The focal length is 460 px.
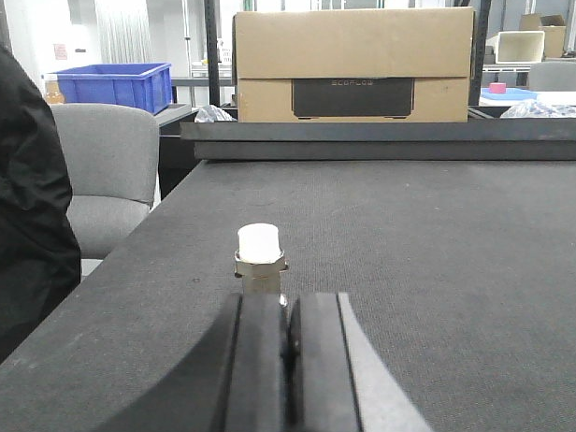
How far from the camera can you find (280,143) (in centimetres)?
95.6

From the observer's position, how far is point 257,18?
898 mm

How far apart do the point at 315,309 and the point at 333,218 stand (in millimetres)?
559

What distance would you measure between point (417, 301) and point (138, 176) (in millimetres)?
917

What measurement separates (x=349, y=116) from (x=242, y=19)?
28.8 centimetres

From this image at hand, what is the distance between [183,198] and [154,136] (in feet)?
1.54

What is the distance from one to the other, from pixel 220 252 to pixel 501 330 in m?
0.31

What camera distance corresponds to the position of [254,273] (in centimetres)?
36.3

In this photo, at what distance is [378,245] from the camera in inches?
22.45

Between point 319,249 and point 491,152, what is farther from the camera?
point 491,152

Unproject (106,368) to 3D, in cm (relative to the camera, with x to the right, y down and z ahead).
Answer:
(-14.2, 11.9, 36.8)

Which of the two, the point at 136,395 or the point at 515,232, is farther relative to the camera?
the point at 515,232

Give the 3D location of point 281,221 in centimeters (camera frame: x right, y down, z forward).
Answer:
(-0.9, 0.7, 65.2)

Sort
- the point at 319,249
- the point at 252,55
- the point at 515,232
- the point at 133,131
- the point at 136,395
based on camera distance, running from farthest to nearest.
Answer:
the point at 133,131, the point at 252,55, the point at 515,232, the point at 319,249, the point at 136,395

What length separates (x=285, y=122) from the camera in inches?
37.55

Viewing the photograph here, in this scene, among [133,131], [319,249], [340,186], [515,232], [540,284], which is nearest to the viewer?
[540,284]

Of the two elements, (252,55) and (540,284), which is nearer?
(540,284)

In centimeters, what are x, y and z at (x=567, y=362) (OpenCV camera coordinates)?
(21.3, 11.2, 36.6)

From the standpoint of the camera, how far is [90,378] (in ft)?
1.18

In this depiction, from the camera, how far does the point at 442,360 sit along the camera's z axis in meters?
0.37

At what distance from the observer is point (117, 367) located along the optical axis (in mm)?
369

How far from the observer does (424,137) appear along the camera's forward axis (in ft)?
3.07

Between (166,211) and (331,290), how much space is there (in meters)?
0.34
